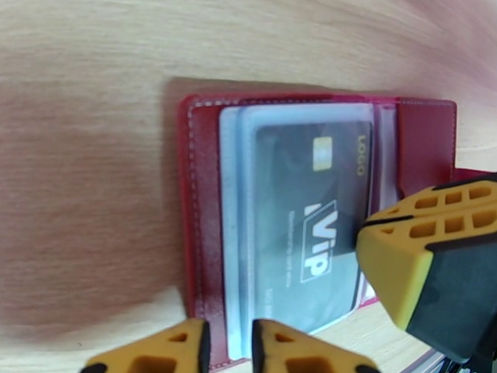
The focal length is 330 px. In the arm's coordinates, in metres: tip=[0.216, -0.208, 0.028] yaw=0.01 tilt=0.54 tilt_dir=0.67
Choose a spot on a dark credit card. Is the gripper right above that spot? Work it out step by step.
Dark credit card: at (300, 190)
Where the gripper would land: (212, 306)
Offset right in the image ≈ 0.030 m
Offset up in the image ≈ 0.039 m
Image right, in the arm's axes = (cos(yaw), sin(yaw)) = (cos(0.01), sin(0.01)) = (1.000, 0.010)
Image up, in the arm's axes = (-sin(yaw), cos(yaw)) = (-0.010, 1.000)
Move = offset right × image right + offset up × image up = 0.030 × (1.000, 0.010) + 0.039 × (-0.010, 1.000) = (0.030, 0.039) m
Goal = tip + move = (0.216, -0.208) + (0.030, 0.039) = (0.246, -0.169) m
Length of the move = √(0.030² + 0.039²) = 0.049 m
Lined up (within 0.02 m)? 0.049 ≥ 0.02, so no
